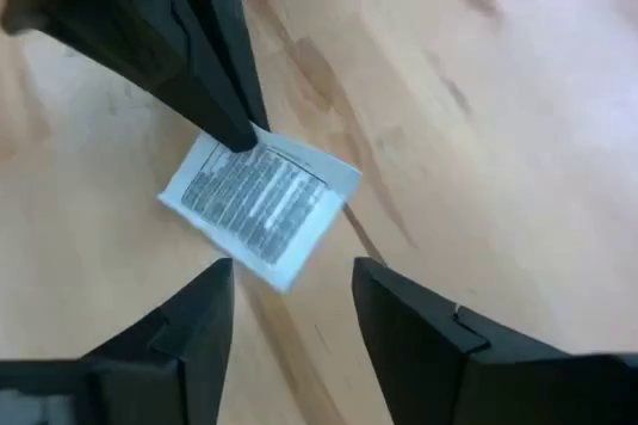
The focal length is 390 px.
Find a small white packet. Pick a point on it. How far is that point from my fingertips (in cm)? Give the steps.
Where the fingertips would meet: pixel (303, 280), depth ≈ 10.9 cm
Small white packet: pixel (260, 197), depth ≈ 13.8 cm
Ahead = object depth - fingertip depth = 13.8 - 10.9 = 2.9 cm
Right of the fingertips ≈ -1.2 cm
Down from the fingertips ≈ -2.4 cm
Total distance = √(ahead² + right² + down²) = √(2.9² + (-1.2)² + (-2.4)²) = 4.0 cm
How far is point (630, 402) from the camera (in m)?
0.037
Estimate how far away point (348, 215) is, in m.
0.135
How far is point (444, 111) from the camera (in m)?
0.138
